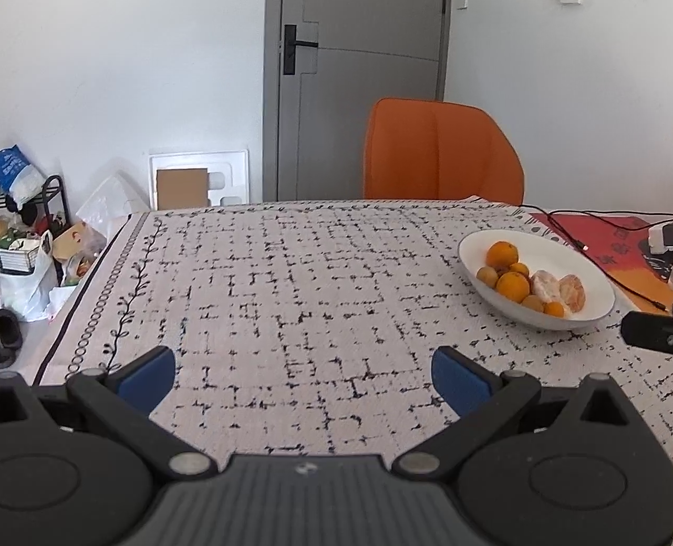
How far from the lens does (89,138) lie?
146.4 cm

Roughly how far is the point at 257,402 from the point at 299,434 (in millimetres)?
41

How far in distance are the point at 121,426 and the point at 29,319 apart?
1768 millimetres

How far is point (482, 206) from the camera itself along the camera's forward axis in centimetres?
66.8

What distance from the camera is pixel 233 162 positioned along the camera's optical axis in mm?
1682

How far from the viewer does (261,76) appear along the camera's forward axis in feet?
5.057

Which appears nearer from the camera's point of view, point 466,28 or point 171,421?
point 171,421

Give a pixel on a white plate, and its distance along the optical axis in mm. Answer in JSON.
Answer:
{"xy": [593, 290], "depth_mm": 399}

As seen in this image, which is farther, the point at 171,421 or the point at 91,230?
the point at 91,230

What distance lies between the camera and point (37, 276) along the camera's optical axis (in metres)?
1.251

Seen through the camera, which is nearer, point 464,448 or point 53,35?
point 464,448

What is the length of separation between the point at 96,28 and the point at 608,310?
193.6 cm

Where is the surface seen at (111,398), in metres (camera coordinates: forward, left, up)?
(0.074, 0.049, -0.029)

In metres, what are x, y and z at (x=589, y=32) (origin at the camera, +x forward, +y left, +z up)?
(0.826, -0.777, 0.700)

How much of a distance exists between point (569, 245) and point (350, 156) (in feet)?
4.610

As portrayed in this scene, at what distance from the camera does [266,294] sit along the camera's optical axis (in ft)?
1.271

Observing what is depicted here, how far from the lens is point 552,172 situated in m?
1.150

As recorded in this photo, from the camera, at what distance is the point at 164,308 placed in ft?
1.144
